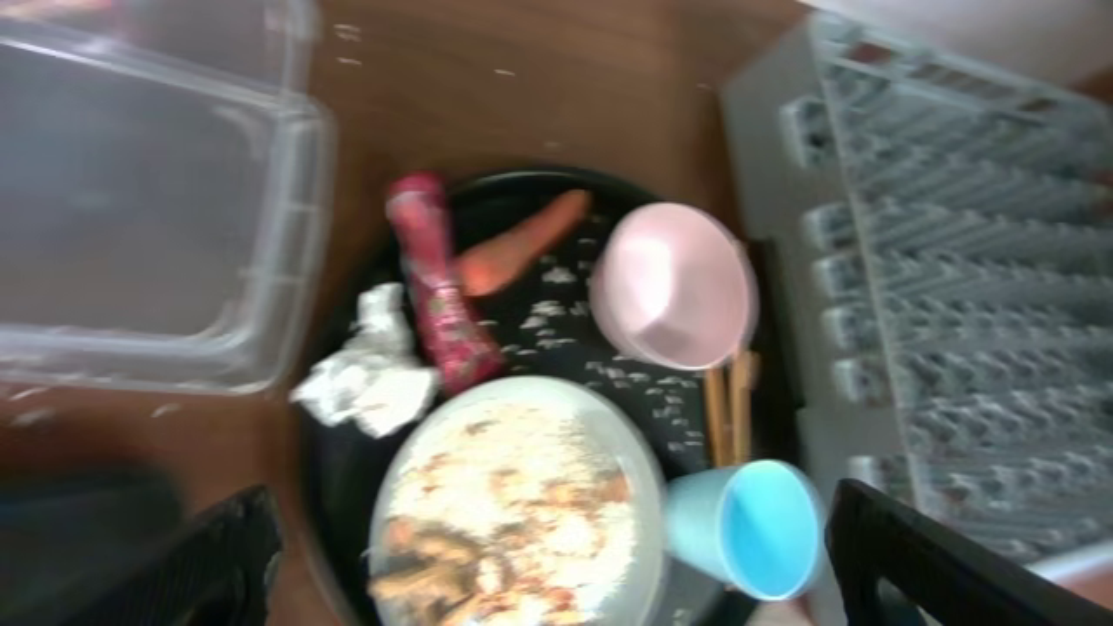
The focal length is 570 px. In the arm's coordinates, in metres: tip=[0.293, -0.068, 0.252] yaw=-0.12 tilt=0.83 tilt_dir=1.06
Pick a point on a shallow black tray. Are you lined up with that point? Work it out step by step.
Shallow black tray: pixel (345, 458)
Going straight down, the gripper lands at: (380, 492)
Offset right in the picture ≈ -0.020 m
Offset up in the picture ≈ 0.019 m
Picture right, in the arm's axes = (cos(yaw), sin(yaw)) = (cos(-0.12), sin(-0.12)) = (0.993, -0.120)
Picture up, in the arm's axes = (-sin(yaw), cos(yaw)) = (0.120, 0.993)
Move = offset right × picture right + offset up × picture up = -0.020 × (0.993, -0.120) + 0.019 × (0.120, 0.993) = (-0.018, 0.021) m
Target = tip + move = (0.293, -0.068) + (-0.018, 0.021) = (0.275, -0.047) m
Distance to move = √((-0.018)² + 0.021²) = 0.028 m
Lined up (within 0.02 m)? 0.028 ≥ 0.02, so no
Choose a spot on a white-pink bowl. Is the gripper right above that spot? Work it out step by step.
White-pink bowl: pixel (673, 289)
Going straight down, the gripper lands at: (380, 492)
Offset right in the picture ≈ 0.209 m
Offset up in the picture ≈ 0.156 m
Picture right, in the arm's axes = (cos(yaw), sin(yaw)) = (cos(-0.12), sin(-0.12)) = (0.993, -0.120)
Picture up, in the arm's axes = (-sin(yaw), cos(yaw)) = (0.120, 0.993)
Move = offset right × picture right + offset up × picture up = 0.209 × (0.993, -0.120) + 0.156 × (0.120, 0.993) = (0.226, 0.130) m
Target = tip + move = (0.293, -0.068) + (0.226, 0.130) = (0.519, 0.062) m
Distance to move = √(0.226² + 0.130²) = 0.261 m
Lined up (within 0.02 m)? 0.261 ≥ 0.02, so no
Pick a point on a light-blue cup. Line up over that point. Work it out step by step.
Light-blue cup: pixel (743, 512)
Going straight down, the gripper lands at: (380, 492)
Offset right in the picture ≈ 0.228 m
Offset up in the picture ≈ -0.010 m
Picture right, in the arm's axes = (cos(yaw), sin(yaw)) = (cos(-0.12), sin(-0.12)) = (0.993, -0.120)
Picture up, in the arm's axes = (-sin(yaw), cos(yaw)) = (0.120, 0.993)
Move = offset right × picture right + offset up × picture up = 0.228 × (0.993, -0.120) + (-0.010) × (0.120, 0.993) = (0.225, -0.037) m
Target = tip + move = (0.293, -0.068) + (0.225, -0.037) = (0.518, -0.105) m
Distance to move = √(0.225² + (-0.037)²) = 0.228 m
Already lined up (within 0.02 m)? 0.228 ≥ 0.02, so no
